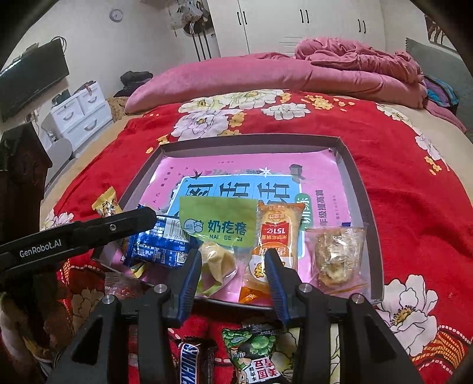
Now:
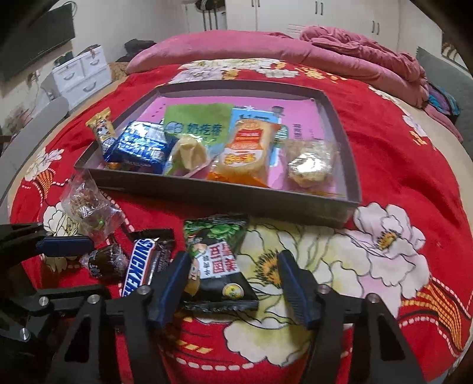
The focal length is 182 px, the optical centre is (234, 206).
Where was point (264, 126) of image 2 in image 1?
[289, 217]
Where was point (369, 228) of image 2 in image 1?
[388, 307]
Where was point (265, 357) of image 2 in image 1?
out of view
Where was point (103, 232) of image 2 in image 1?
hidden
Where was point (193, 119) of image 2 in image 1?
[212, 213]
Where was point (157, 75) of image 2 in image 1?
[157, 120]
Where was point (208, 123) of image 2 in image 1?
[230, 221]
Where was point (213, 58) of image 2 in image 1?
[213, 94]
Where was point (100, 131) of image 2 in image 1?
hidden
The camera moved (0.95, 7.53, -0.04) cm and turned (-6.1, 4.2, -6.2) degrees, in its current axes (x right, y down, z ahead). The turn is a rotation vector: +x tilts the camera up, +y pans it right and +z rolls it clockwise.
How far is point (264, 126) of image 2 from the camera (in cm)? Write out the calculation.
Same point in image 1: (289, 217)
Lens distortion: too large to triangulate
Depth ≈ 16.4 cm
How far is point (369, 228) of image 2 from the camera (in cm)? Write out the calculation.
Same point in image 1: (388, 307)
Lens distortion: too large to triangulate
Depth ≈ 12.0 cm
